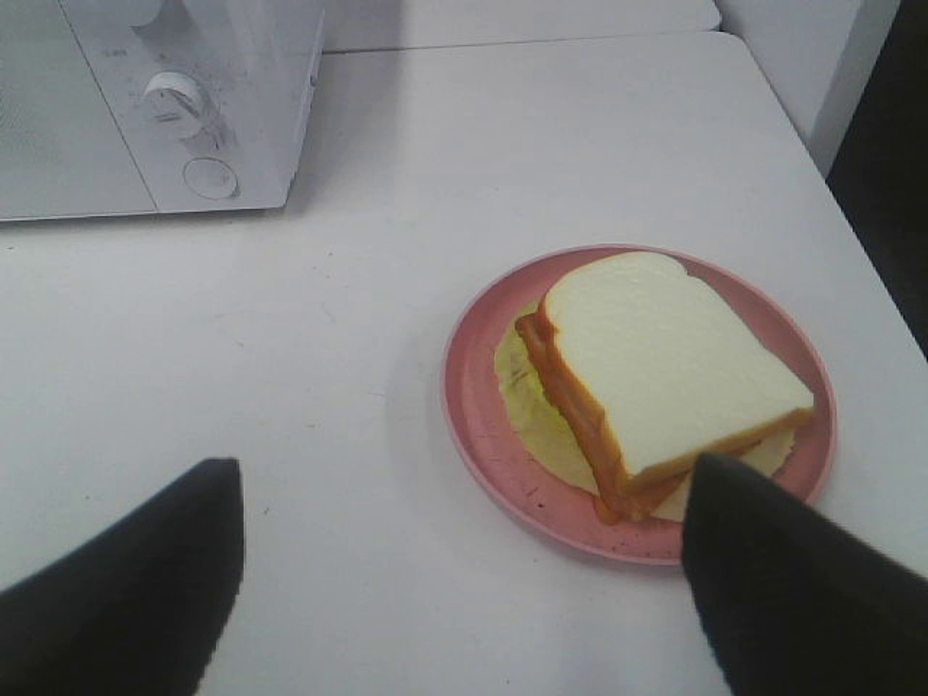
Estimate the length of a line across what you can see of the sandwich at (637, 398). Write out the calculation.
Real span ≈ 13.2 cm
Endpoints: (558, 475), (731, 310)
Span in the image = √((731 - 558)² + (475 - 310)²) = 239 px
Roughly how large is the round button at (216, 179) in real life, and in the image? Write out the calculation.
Real span ≈ 3.5 cm
Endpoints: (184, 179), (237, 179)
Span in the image = 237 - 184 = 53 px
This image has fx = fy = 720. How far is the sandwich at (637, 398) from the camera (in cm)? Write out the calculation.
Distance = focal length · real span / span in the image = 720 · 13.2 / 239 = 39.8 cm
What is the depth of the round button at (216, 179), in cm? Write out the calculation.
Distance = focal length · real span / span in the image = 720 · 3.5 / 53 = 47.5 cm
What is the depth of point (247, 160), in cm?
49.3
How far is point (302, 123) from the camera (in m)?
0.580
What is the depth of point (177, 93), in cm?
43.5
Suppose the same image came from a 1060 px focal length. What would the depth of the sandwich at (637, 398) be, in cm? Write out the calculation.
Distance = focal length · real span / span in the image = 1060 · 13.2 / 239 = 58.5 cm
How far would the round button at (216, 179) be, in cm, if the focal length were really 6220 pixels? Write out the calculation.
Distance = focal length · real span / span in the image = 6220 · 3.5 / 53 = 410.8 cm
